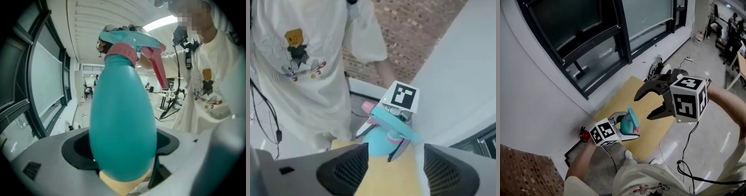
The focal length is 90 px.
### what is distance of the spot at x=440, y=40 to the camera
94 cm

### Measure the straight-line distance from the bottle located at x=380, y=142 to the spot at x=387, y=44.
130 cm

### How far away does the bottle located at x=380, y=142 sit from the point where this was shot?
18 cm

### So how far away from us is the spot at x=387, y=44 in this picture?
117 cm

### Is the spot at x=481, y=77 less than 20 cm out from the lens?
no

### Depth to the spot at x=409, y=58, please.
125 cm

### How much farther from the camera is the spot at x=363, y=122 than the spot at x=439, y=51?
66 cm

